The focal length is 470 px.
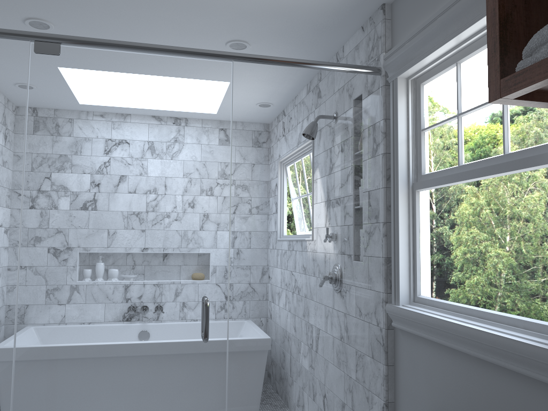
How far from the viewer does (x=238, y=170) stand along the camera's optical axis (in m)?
7.02

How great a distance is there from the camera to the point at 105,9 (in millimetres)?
2368

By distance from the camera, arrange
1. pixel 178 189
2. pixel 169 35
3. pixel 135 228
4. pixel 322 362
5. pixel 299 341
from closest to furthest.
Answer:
pixel 169 35 < pixel 322 362 < pixel 299 341 < pixel 135 228 < pixel 178 189

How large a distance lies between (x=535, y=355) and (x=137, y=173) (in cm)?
592

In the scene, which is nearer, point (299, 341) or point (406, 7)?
point (406, 7)

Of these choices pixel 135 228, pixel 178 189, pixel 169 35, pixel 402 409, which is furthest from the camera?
pixel 178 189

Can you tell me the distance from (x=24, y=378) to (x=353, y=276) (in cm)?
341

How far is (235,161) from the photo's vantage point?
7.07 meters

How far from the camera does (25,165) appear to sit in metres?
6.27

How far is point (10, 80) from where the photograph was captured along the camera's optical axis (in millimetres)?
6170

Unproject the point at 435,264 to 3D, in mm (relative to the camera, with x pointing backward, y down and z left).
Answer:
(-12926, 1596, -4409)

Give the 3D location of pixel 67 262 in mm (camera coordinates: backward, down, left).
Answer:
(-5772, 693, 2509)

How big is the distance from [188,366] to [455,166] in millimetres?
3853

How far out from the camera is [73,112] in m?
6.75

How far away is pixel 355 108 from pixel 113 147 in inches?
133

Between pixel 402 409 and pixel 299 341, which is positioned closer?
pixel 402 409

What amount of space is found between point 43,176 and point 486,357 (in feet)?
19.9

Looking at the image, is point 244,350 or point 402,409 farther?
point 244,350

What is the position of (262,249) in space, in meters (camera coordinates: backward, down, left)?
(-6.58, 0.60, 0.16)

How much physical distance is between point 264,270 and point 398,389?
14.4 feet

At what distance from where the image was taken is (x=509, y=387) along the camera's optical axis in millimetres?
1443

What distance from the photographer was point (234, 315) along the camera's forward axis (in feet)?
19.7

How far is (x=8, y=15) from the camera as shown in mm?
2435
